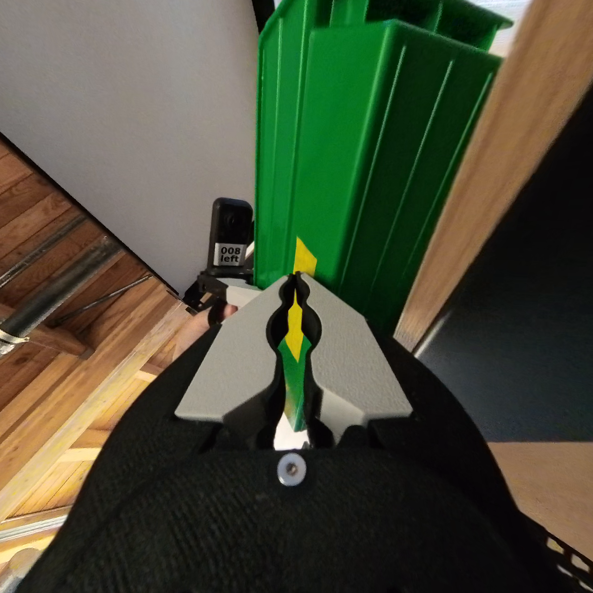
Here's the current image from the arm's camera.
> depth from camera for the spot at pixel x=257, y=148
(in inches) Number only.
6.5
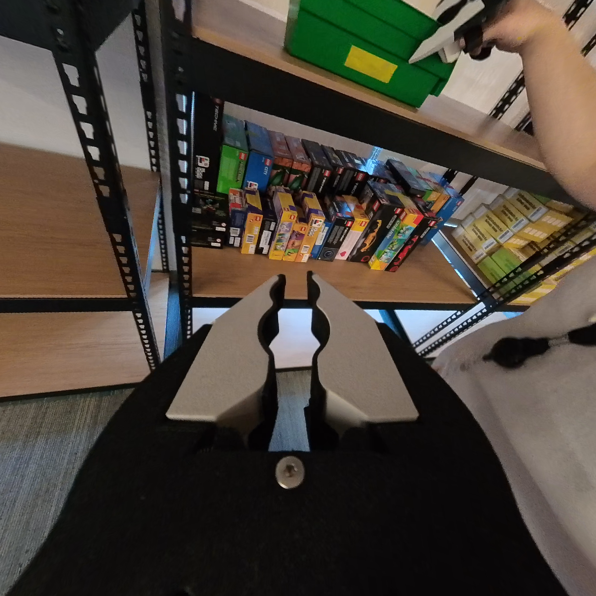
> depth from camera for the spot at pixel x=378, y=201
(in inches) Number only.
32.2
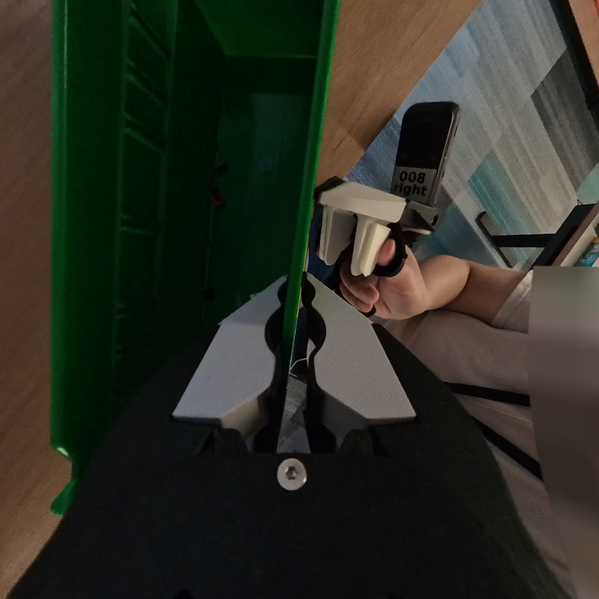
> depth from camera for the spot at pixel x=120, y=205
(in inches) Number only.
4.9
